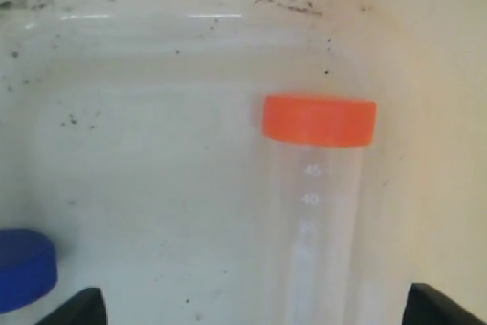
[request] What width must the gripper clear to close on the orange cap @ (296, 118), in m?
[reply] 0.015
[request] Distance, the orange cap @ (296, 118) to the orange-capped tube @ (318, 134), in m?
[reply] 0.009
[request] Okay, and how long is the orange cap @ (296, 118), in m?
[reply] 0.036
